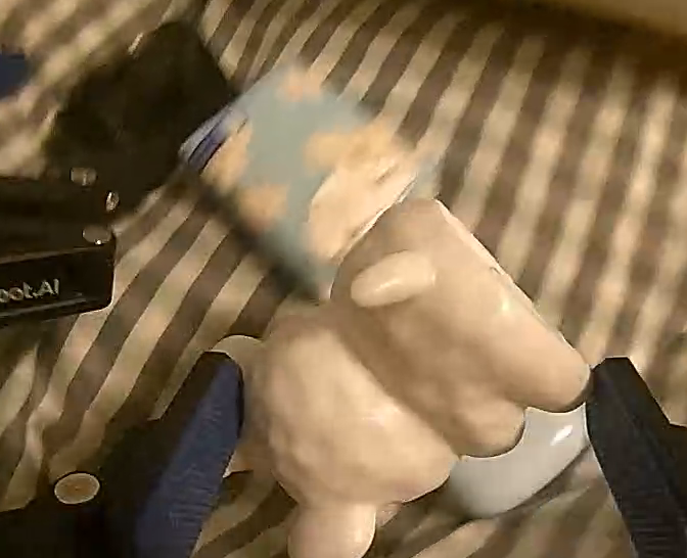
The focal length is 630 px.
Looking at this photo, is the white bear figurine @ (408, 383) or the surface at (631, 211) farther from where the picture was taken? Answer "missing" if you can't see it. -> the surface at (631, 211)
